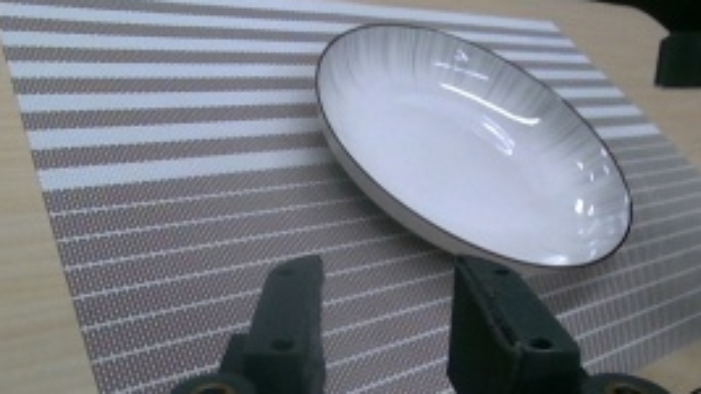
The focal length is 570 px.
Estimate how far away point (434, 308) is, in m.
0.252
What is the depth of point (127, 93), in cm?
26.5
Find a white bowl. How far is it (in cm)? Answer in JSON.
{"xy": [463, 143], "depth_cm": 33.7}
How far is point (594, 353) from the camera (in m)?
0.271
